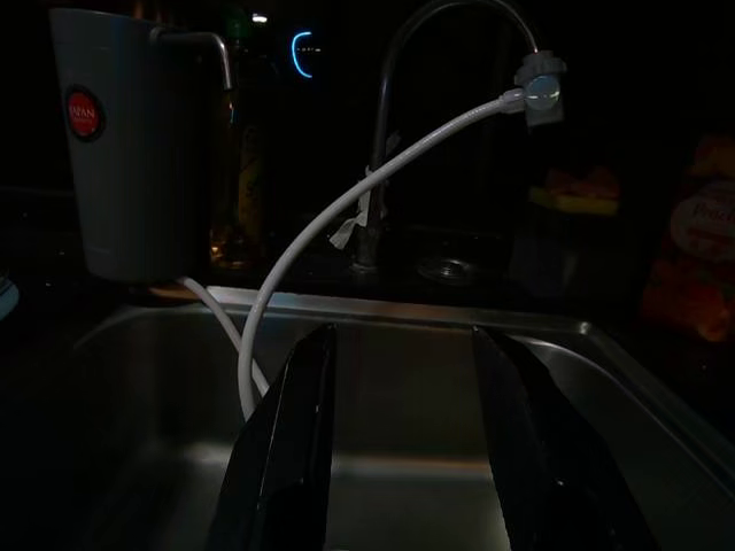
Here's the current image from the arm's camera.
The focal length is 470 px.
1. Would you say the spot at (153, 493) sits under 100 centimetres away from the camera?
Yes.
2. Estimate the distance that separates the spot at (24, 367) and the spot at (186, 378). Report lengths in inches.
I'd say 6.3 inches.
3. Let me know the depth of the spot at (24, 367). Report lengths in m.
Roughly 0.342 metres.
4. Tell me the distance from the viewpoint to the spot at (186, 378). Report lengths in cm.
Close to 48.1 centimetres.
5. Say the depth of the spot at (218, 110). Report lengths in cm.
It's about 46.0 centimetres away.
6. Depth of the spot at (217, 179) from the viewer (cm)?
The spot at (217, 179) sits about 47.8 centimetres away.
